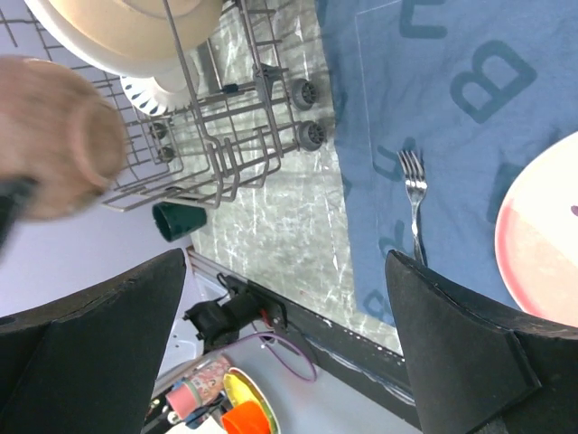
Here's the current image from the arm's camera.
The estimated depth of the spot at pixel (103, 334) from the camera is 8.9cm.
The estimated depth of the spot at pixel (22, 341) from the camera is 6.3cm.
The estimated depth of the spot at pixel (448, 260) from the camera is 36.1cm.
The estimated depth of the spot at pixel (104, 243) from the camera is 79.9cm.
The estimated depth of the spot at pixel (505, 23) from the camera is 25.2cm.
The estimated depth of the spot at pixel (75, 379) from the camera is 7.8cm.
